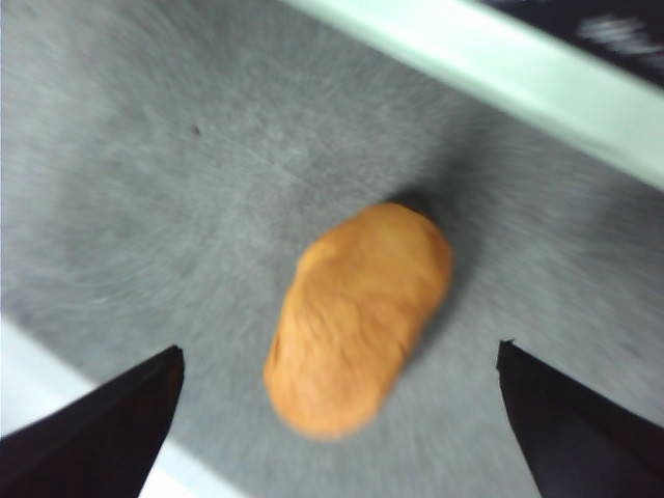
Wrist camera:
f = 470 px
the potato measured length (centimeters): 9
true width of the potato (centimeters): 5
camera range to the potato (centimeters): 16
